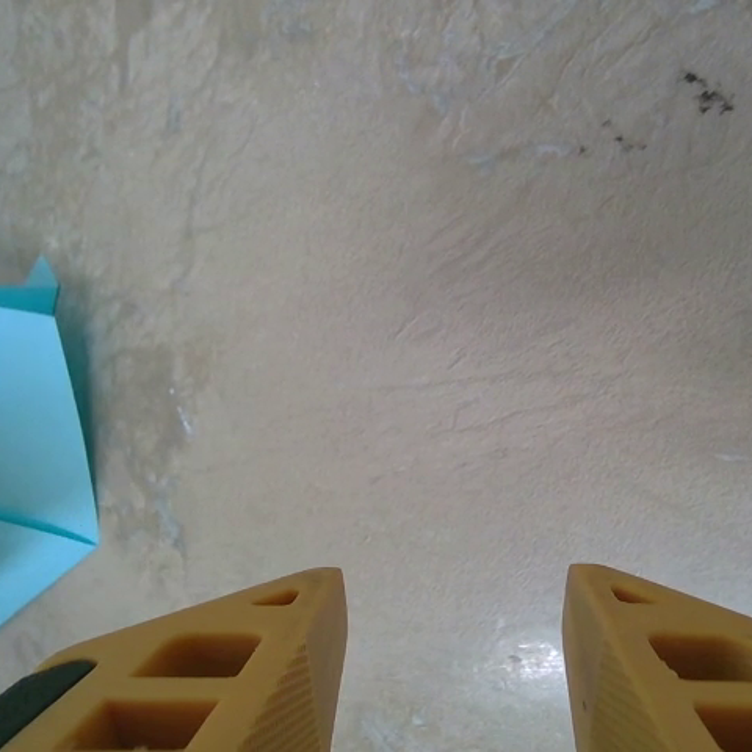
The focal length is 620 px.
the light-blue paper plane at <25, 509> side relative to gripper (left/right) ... Left
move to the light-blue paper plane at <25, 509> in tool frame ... 7.4 inches left, then 4.0 inches down, then 5.5 inches forward
